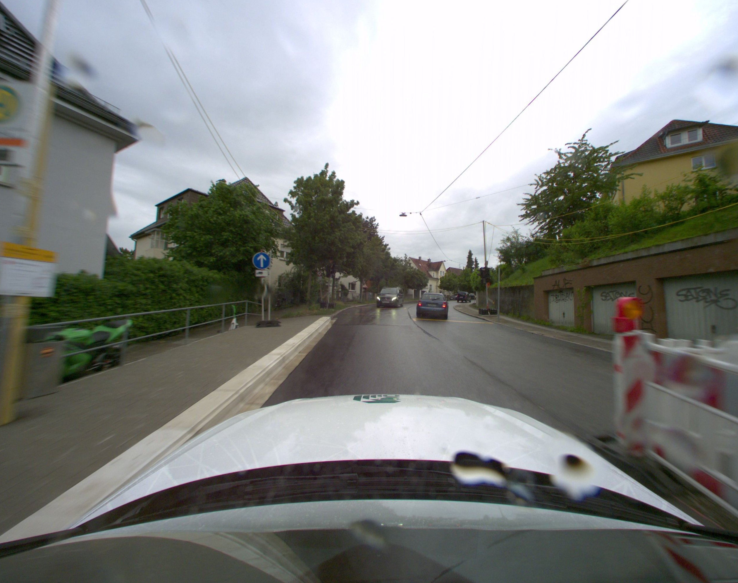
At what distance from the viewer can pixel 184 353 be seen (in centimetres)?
566

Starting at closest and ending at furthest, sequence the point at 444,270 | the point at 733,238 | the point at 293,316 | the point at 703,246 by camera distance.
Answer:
the point at 733,238
the point at 703,246
the point at 293,316
the point at 444,270

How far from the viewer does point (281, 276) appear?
24958 mm

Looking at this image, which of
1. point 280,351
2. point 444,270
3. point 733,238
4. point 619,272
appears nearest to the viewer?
point 280,351

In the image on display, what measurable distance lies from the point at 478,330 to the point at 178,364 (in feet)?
31.1

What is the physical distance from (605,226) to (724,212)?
5182mm

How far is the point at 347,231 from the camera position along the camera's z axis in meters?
15.7

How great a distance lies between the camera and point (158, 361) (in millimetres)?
5117

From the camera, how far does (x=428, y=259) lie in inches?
3093

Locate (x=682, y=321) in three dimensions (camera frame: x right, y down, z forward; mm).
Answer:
(9404, 876, 8415)

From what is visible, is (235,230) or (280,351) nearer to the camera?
(280,351)

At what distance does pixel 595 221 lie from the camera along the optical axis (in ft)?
48.0

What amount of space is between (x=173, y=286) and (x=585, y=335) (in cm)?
1468

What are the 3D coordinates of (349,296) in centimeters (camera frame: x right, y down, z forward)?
(-292, 78, 4317)

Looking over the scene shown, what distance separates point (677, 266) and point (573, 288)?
15.3ft

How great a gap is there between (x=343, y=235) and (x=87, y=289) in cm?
1057

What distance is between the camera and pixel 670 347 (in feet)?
6.92

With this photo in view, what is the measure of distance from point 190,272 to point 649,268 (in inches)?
613

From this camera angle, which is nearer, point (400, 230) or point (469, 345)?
point (469, 345)

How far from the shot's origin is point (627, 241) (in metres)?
12.4

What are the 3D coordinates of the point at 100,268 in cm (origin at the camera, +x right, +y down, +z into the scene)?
(-681, -59, 727)

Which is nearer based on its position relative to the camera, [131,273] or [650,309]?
[131,273]

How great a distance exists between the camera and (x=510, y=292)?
18.8 meters
